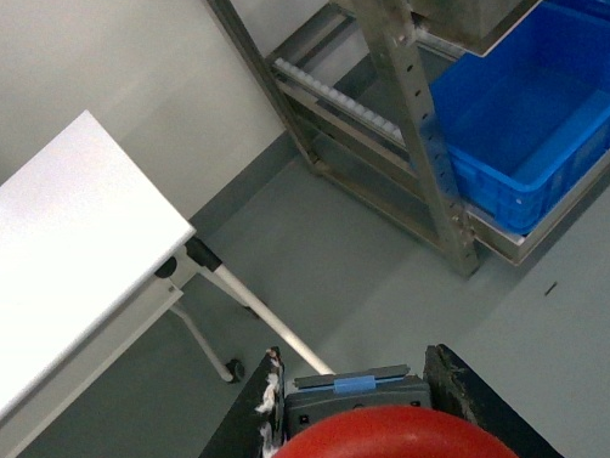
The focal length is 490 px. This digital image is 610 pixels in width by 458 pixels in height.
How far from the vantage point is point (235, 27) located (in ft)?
3.909

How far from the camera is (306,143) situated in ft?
4.841

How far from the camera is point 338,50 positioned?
1.563 meters

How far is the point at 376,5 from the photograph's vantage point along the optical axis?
64.5 cm

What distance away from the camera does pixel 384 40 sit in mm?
688

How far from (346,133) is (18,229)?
0.741 metres

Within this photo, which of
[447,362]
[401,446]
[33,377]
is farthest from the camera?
[33,377]

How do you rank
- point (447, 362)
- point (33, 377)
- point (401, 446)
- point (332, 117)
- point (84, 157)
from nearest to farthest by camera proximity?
point (401, 446) → point (447, 362) → point (33, 377) → point (84, 157) → point (332, 117)

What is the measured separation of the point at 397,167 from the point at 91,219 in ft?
2.199

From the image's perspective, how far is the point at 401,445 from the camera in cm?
6.2

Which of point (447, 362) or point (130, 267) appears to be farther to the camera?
point (130, 267)

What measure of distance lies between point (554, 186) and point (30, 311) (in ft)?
2.852

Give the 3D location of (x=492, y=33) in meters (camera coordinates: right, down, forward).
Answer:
(0.237, -0.248, 0.629)

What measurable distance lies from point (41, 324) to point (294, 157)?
1.160 metres

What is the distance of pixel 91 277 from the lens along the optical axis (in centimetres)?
63.9

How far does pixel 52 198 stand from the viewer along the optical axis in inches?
31.29

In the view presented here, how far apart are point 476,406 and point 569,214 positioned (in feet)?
4.087

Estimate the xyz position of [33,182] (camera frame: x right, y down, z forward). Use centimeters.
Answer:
(-46.6, -7.9, 85.6)

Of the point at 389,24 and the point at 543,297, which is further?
the point at 543,297

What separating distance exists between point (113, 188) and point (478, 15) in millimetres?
543

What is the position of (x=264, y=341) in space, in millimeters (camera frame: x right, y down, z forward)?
(-111, 310, 1328)

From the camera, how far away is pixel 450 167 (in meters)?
0.910
